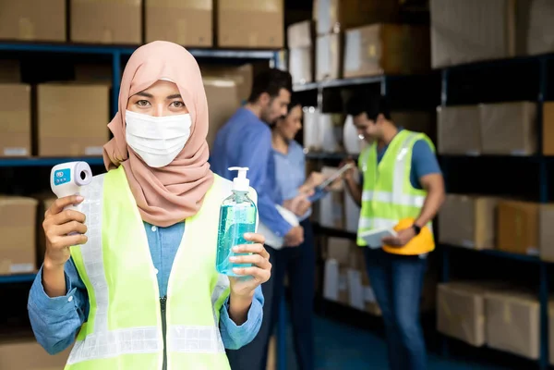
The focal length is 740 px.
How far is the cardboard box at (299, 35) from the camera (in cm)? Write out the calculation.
Opposite edges: (300, 21), (300, 47)
Physical span ≈ 21.3 cm
Span in pixels = 47 − 21 = 26 px
Distance from the camera = focal length × physical span ÷ span in pixels = 740 × 21.3 ÷ 26 = 606.2 cm
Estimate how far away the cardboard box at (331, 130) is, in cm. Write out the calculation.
Opposite edges: (331, 113), (331, 152)
Physical span ≈ 30.8 cm
Span in pixels = 152 − 113 = 39 px
Distance from the camera = focal length × physical span ÷ span in pixels = 740 × 30.8 ÷ 39 = 584.4 cm
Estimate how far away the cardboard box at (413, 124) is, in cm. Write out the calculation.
Opposite edges: (391, 118), (436, 120)
Physical span ≈ 31.8 cm
Span in pixels = √((436 − 391)² + (120 − 118)²) = 45 px
Distance from the camera = focal length × physical span ÷ span in pixels = 740 × 31.8 ÷ 45 = 522.9 cm
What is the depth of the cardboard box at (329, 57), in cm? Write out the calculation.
Opposite edges: (328, 33), (327, 80)
Physical span ≈ 36.6 cm
Span in pixels = √((328 − 327)² + (80 − 33)²) = 47 px
Distance from the camera = focal length × physical span ÷ span in pixels = 740 × 36.6 ÷ 47 = 576.3 cm
